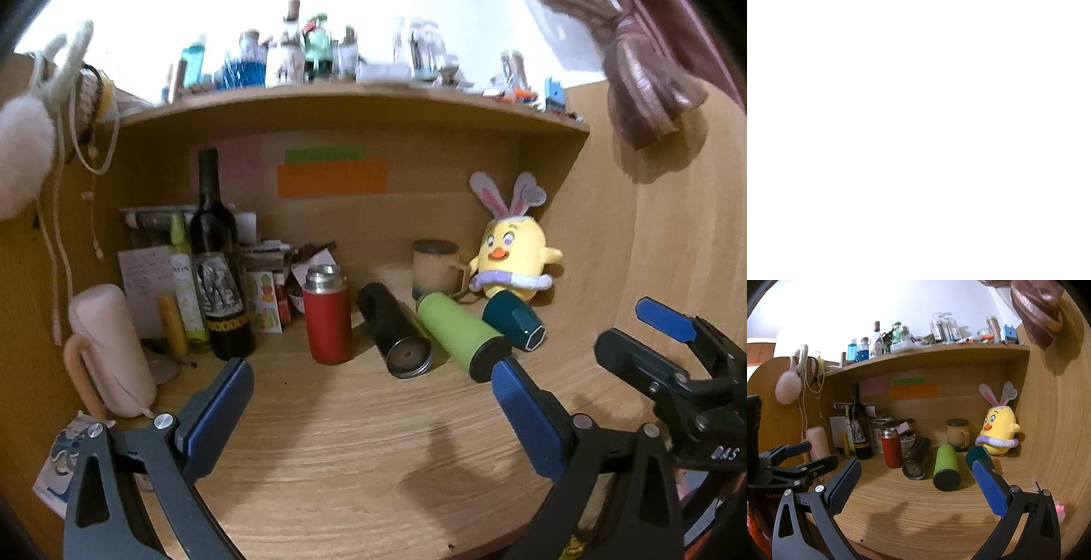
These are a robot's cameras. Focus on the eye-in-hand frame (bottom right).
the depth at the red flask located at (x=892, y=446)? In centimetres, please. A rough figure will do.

40

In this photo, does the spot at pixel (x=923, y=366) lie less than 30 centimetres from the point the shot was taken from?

no

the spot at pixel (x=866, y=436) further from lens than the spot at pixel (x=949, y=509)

yes

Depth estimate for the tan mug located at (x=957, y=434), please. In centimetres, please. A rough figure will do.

47

